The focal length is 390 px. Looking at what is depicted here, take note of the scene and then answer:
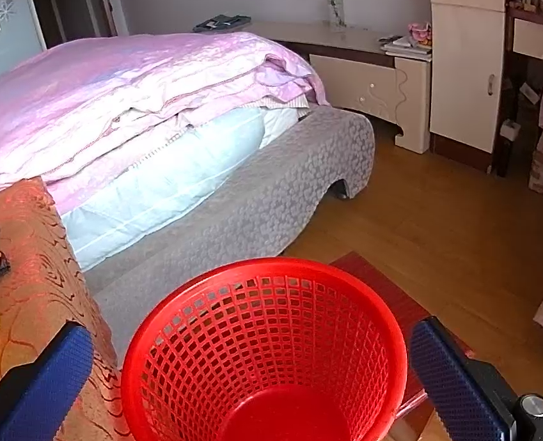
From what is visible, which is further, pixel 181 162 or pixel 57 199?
pixel 181 162

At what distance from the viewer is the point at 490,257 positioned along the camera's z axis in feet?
3.31

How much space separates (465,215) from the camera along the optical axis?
117.7 centimetres

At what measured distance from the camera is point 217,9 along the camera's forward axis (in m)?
2.63

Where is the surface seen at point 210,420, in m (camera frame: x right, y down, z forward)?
(-0.062, 0.211, 0.373)

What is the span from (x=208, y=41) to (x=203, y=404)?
0.98m

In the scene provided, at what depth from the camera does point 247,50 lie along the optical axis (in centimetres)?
97.8

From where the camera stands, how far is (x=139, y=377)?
10.62 inches

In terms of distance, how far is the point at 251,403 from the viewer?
41.1cm

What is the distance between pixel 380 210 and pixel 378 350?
101.4 centimetres

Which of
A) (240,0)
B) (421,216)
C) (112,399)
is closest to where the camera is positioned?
(112,399)

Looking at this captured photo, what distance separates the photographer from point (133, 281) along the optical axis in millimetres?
807

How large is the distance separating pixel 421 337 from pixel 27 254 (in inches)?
13.66

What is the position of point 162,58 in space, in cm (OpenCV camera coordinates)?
(-28.3, -42.8, 95.0)

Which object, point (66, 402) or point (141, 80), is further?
point (141, 80)

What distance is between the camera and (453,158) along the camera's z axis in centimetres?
144.3

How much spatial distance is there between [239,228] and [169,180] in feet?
0.69

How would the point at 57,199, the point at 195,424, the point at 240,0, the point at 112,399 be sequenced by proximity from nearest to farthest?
1. the point at 112,399
2. the point at 195,424
3. the point at 57,199
4. the point at 240,0

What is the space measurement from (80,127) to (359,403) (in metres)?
0.74

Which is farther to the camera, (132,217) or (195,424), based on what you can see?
(132,217)

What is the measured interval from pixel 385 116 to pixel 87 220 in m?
1.26

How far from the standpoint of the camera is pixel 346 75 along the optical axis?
160.5 centimetres

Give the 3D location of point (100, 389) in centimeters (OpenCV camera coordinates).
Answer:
(-11.1, 11.2, 22.4)
